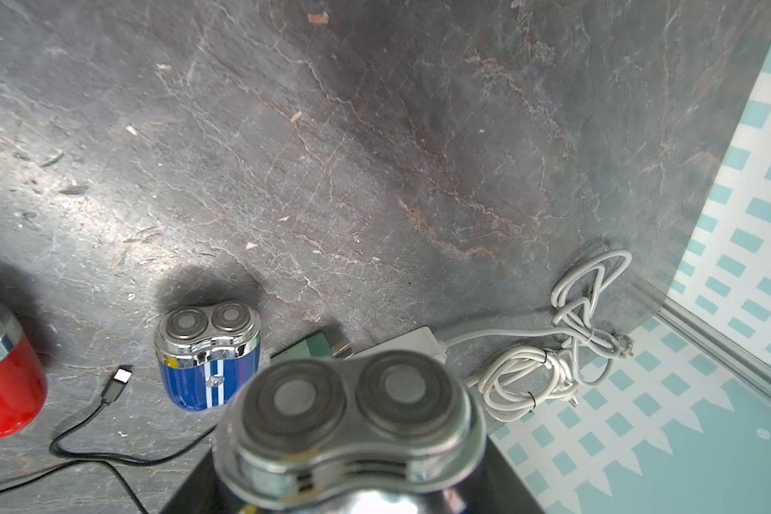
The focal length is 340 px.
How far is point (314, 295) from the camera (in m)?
0.23
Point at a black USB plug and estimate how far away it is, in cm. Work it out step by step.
Location: (116, 384)
Endpoints: (104, 403), (127, 365)
Size in pixels = √((127 - 104)² + (403 - 365)²) = 44 px
True size ≈ 2.6 cm
Depth = focal length · true size / size in pixels = 340 · 2.6 / 44 = 20.1 cm
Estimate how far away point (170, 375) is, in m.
0.18
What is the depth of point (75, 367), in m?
0.19
